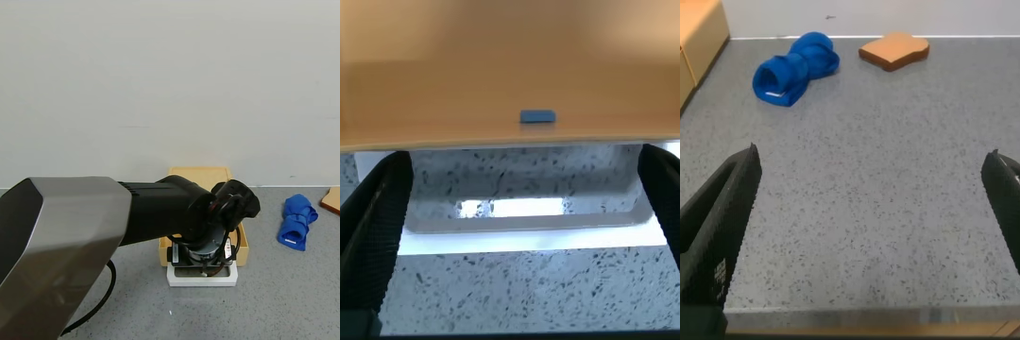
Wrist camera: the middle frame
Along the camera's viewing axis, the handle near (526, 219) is 17.8 centimetres out.
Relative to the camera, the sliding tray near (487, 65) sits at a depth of 14.6 centimetres.
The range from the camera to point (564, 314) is 20.3 centimetres.
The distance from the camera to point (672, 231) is 9.8 centimetres.
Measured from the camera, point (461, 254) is 18.7 centimetres away.
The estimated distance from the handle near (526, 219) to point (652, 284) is 9.8 centimetres.
